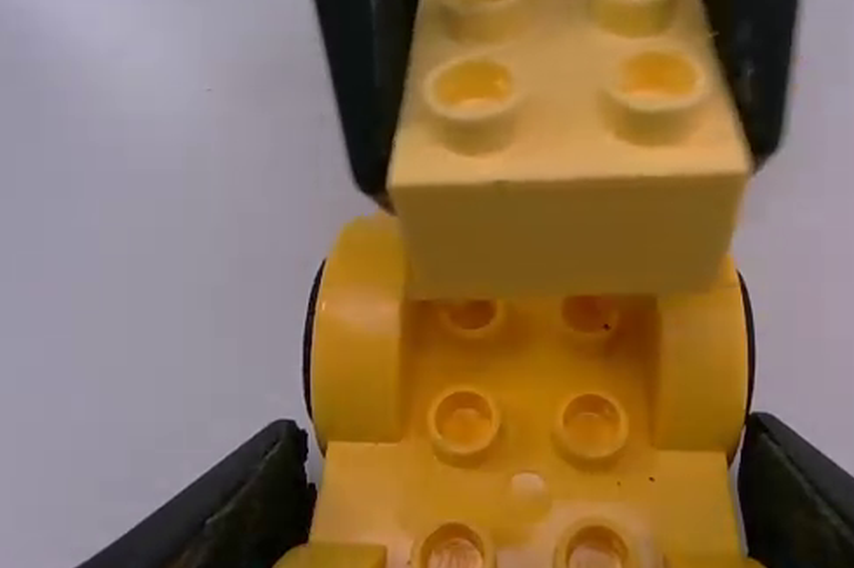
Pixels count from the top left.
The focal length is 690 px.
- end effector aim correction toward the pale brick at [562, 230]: Right 0.003 m and up 0.042 m
